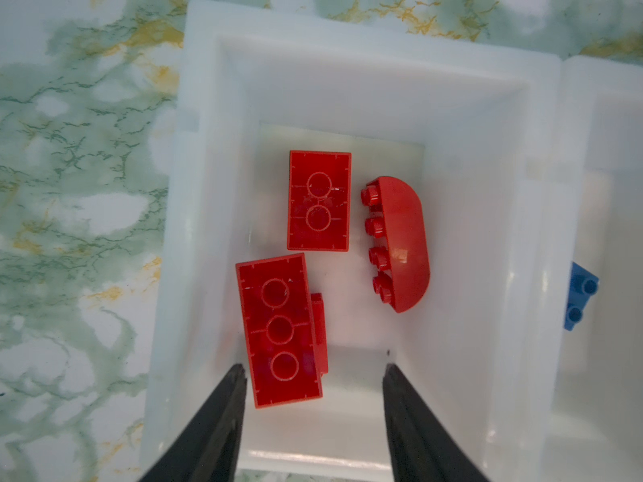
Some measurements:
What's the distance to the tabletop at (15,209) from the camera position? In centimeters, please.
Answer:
Approximately 15.2 centimeters
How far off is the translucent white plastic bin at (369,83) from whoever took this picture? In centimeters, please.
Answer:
Approximately 9.3 centimeters
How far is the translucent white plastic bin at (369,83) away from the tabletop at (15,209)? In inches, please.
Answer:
Approximately 8.2 inches
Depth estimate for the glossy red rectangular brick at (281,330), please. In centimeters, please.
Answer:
Approximately 12.9 centimeters
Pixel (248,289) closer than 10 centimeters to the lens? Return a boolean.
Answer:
False
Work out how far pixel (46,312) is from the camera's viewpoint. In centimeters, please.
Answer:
Approximately 15.8 centimeters
